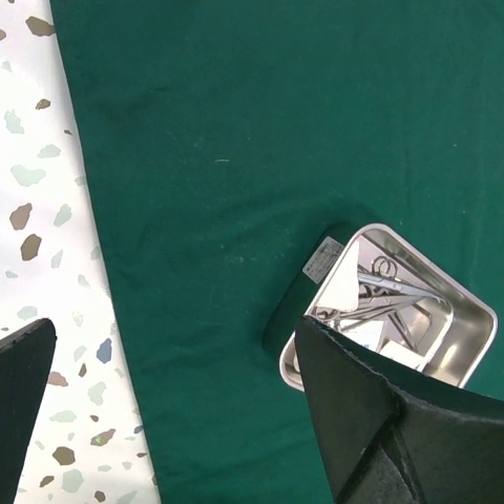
Measured from the fingertips, the green cloth @ (x=250, y=125) is 22.7cm away.
Distance from the claw tips to the small shiny rectangular steel tray @ (x=454, y=331) is estimated at 44.5cm.
